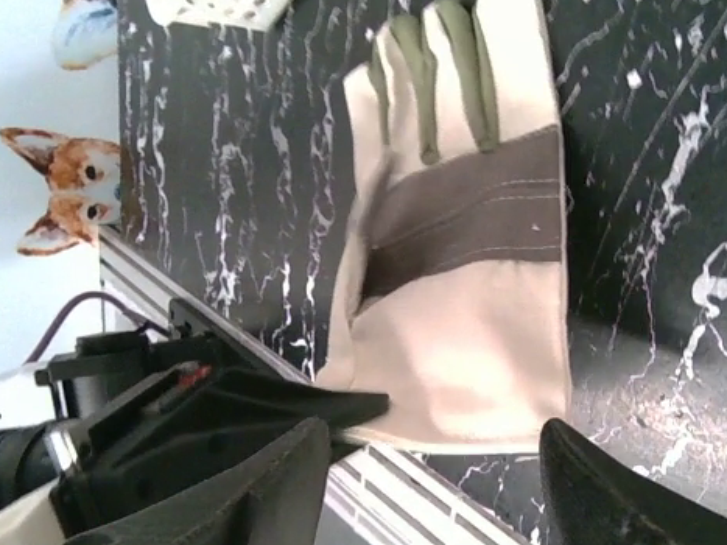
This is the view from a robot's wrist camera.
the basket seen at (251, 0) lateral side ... left
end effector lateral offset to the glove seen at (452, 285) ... 0.6 cm to the right
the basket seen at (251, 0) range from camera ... 41.0 cm
